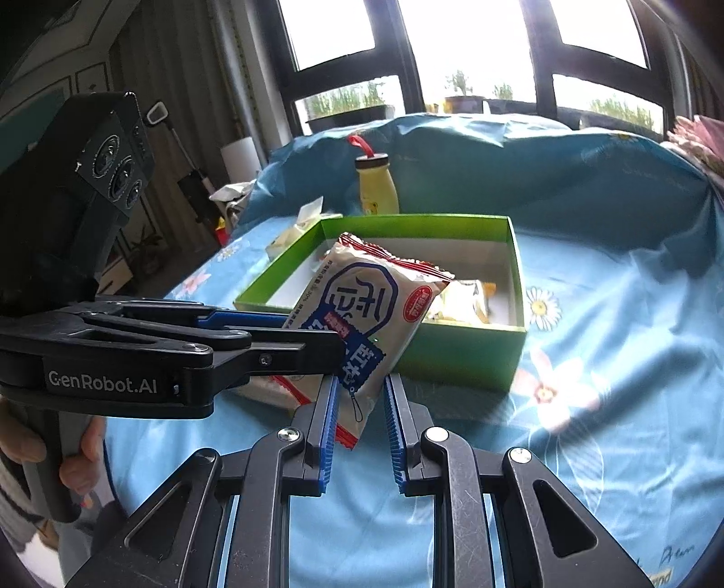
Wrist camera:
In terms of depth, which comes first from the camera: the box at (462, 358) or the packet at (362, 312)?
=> The packet
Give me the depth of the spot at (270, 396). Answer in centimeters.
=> 22.9 centimeters
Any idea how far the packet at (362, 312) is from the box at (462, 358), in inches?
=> 4.2 inches
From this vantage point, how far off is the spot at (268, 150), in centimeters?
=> 125.0 centimeters
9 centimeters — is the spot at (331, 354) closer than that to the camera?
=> Nope
